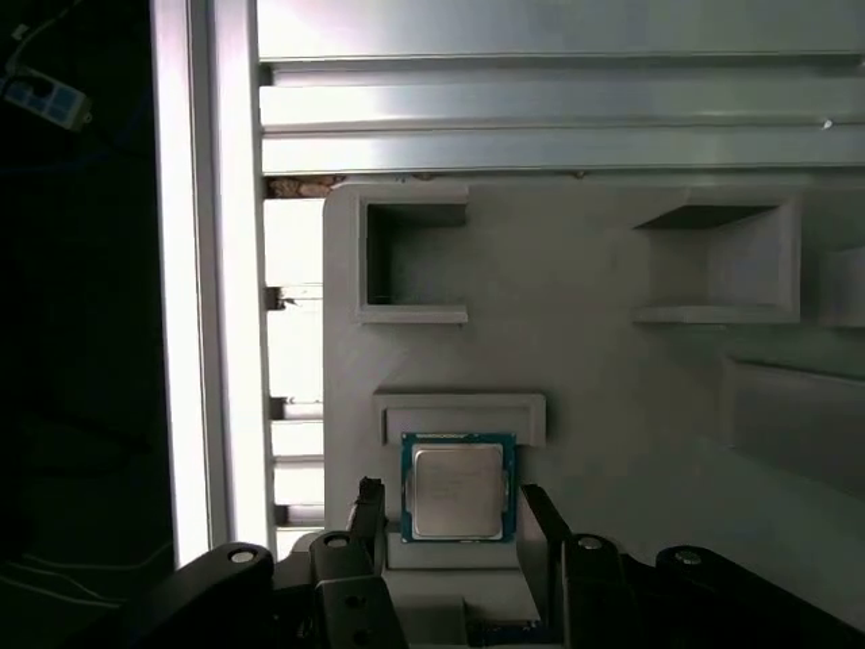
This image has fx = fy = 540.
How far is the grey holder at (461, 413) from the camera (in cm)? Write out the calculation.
Actual size ≈ 5.5 cm
Opposite edges: (377, 420), (545, 420)
Size in pixels = 545 − 377 = 168 px
Distance = focal length × actual size / size in pixels = 540 × 5.5 / 168 = 17.7 cm
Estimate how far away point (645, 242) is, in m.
0.19
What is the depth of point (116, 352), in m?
1.02
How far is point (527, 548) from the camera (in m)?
0.14
